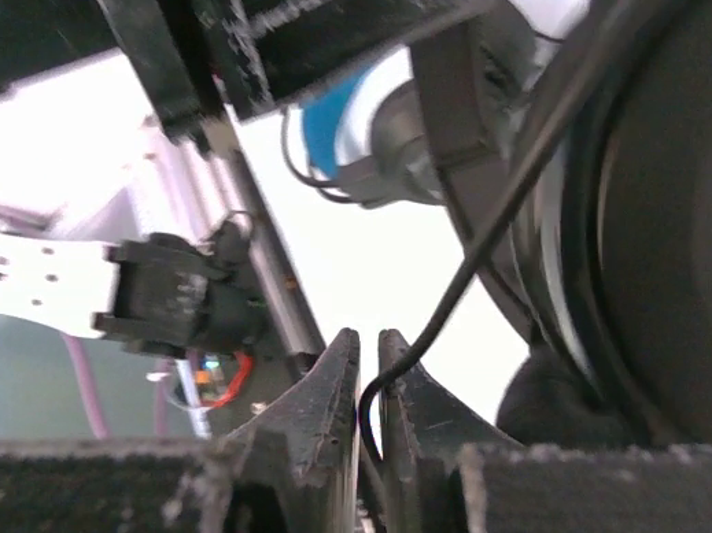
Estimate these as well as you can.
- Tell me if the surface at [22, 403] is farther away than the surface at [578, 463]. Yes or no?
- yes
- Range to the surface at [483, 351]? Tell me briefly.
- Around 16.3 inches.
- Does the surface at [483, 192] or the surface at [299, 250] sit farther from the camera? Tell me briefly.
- the surface at [299, 250]
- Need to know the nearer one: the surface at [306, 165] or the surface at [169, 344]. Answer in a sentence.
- That would be the surface at [169, 344].
